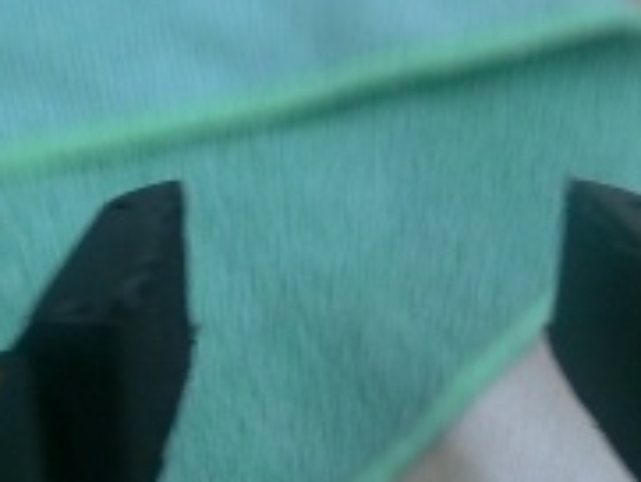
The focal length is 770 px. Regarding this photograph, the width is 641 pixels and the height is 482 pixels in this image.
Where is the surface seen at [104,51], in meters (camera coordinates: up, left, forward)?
(0.046, 0.053, 0.185)

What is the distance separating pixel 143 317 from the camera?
77 millimetres

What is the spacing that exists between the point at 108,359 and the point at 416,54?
0.446 feet

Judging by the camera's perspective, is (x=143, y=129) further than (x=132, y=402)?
Yes

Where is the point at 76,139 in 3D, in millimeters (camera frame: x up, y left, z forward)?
(23, 57, 176)

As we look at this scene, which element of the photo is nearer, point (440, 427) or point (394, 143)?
point (440, 427)

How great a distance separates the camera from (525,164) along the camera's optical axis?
0.577ft

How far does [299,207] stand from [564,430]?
7.1 centimetres

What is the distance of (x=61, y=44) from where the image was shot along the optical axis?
0.186 metres

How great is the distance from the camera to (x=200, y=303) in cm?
16.2

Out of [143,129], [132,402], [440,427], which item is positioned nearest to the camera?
[132,402]

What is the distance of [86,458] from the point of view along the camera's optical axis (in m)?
0.073

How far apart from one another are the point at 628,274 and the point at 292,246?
93 mm

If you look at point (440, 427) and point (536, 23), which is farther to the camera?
point (536, 23)

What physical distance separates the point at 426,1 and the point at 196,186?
0.249 feet

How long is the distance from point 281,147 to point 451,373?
0.063 meters

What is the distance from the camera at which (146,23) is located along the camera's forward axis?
18.9 cm

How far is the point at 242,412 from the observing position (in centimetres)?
15.4

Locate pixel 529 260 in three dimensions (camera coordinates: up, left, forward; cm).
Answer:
(-0.4, -4.5, 16.8)

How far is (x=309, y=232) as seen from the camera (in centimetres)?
16.9

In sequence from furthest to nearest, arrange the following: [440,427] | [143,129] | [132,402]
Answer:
[143,129] > [440,427] > [132,402]

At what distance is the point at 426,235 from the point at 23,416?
0.384 ft

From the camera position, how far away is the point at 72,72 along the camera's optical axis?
0.600 ft
